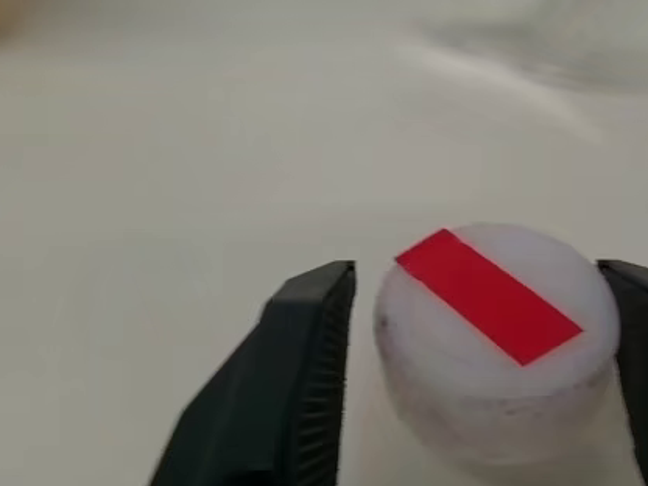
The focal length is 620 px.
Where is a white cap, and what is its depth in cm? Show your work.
Pixel: (497, 315)
Edge pixels: (376, 335), (619, 335)
Size in pixels = 619 − 376 = 243 px
Real size ≈ 3.4 cm
Distance from the camera = focal length × real size / size in pixels = 620 × 3.4 / 243 = 8.7 cm
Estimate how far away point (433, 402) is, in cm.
8.2
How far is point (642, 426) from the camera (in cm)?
8.2
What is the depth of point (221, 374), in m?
0.069
